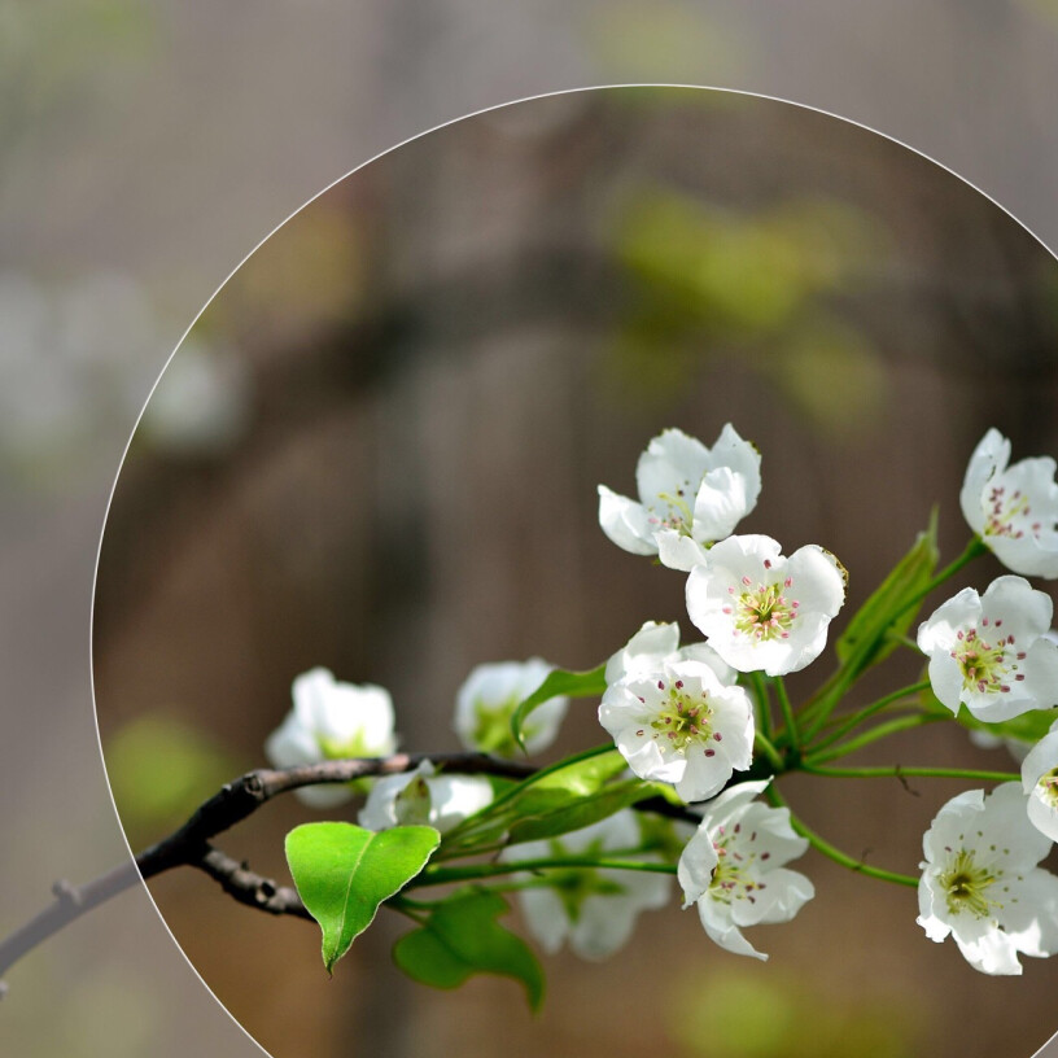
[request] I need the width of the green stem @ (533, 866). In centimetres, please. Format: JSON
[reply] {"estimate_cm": 0.2}
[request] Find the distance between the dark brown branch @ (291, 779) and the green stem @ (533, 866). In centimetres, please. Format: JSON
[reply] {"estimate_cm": 4.6}
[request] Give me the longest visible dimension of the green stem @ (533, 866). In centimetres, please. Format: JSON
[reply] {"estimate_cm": 4.9}
